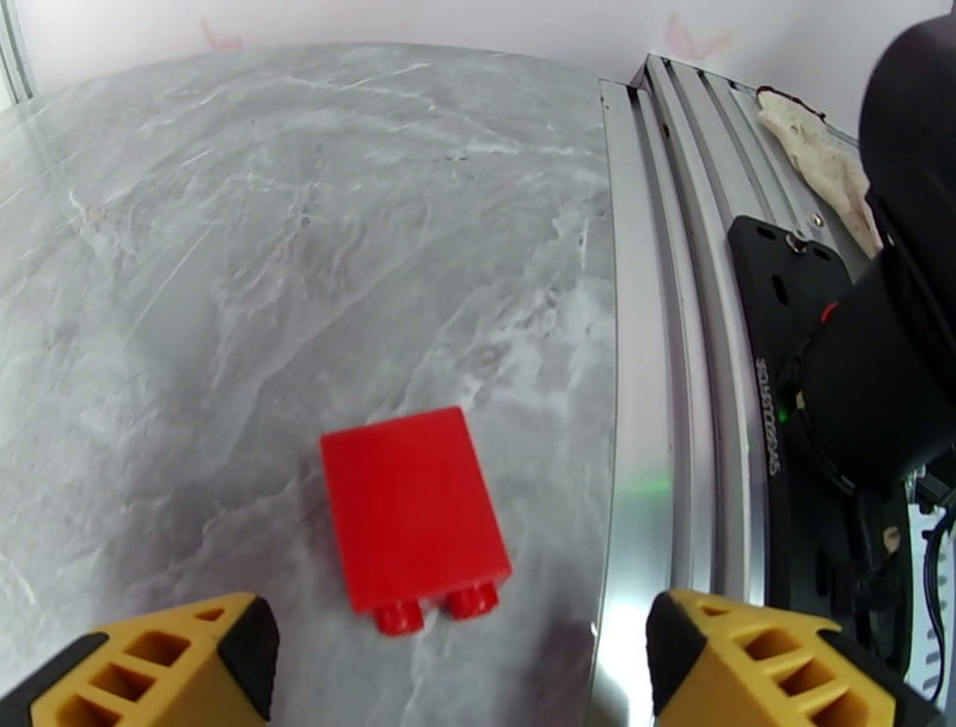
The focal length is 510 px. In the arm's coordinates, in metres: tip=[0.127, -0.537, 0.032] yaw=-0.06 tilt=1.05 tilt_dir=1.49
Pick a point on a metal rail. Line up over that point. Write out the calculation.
Metal rail: pixel (669, 359)
Going straight down, the gripper lands at: (469, 628)
Error right in the image ≈ 0.074 m
Error up in the image ≈ 0.090 m
Image right, in the arm's axes = (cos(yaw), sin(yaw)) = (cos(-0.06), sin(-0.06)) = (0.998, -0.060)
Image up, in the arm's axes = (-sin(yaw), cos(yaw)) = (0.060, 0.998)
Move = error right × image right + error up × image up = 0.074 × (0.998, -0.060) + 0.090 × (0.060, 0.998) = (0.079, 0.085) m
New position = tip + move = (0.127, -0.537) + (0.079, 0.085) = (0.206, -0.452) m
Length of the move = √(0.079² + 0.085²) = 0.116 m
Lined up to begin with (within 0.02 m)? 0.116 ≥ 0.02, so no
